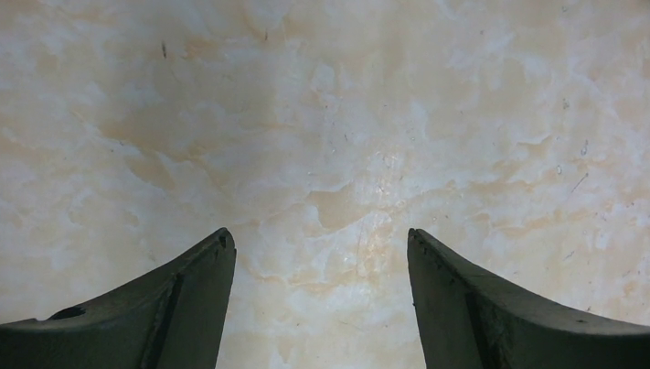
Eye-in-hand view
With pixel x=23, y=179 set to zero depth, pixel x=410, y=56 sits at 38 millimetres.
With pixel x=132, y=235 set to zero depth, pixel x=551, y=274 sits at 75 millimetres.
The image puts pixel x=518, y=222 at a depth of 284 millimetres.
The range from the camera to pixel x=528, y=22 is 259 millimetres.
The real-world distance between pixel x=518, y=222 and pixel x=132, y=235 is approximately 257 millimetres.
